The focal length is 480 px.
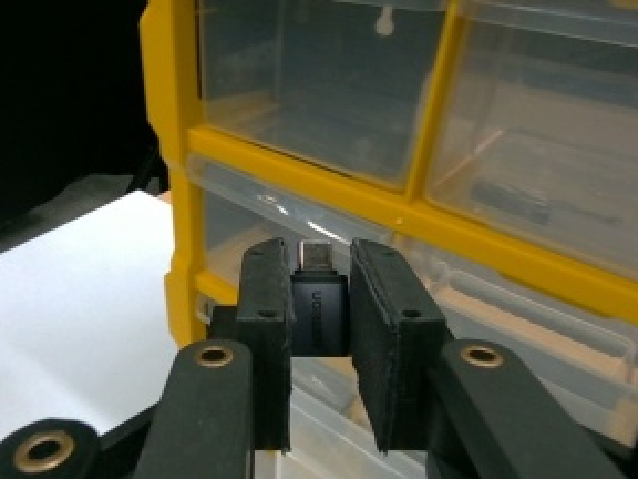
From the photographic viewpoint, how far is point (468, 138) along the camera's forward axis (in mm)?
179

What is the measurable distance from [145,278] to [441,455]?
1.443 ft

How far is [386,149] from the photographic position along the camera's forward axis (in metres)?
0.20

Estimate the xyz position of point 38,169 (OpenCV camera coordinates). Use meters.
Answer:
(-0.821, -0.205, 1.339)

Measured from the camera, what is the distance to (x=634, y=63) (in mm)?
146

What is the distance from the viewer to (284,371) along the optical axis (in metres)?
0.08

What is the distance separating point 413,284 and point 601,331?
0.13 metres

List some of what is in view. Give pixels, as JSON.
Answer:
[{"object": "small black adapter", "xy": [317, 307]}]

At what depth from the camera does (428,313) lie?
79 mm

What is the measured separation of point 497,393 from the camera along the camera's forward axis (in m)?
0.07

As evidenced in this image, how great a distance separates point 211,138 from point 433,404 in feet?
0.64

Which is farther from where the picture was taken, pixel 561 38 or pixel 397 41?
pixel 397 41

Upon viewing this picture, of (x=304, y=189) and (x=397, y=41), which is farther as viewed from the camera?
(x=304, y=189)

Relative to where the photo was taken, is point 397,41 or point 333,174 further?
point 333,174

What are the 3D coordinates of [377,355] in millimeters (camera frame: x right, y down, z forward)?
(10, 20, 84)

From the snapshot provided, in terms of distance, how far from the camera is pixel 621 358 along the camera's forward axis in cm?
18.0

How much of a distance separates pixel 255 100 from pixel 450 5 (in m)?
0.10

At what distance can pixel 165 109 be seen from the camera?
23.9cm
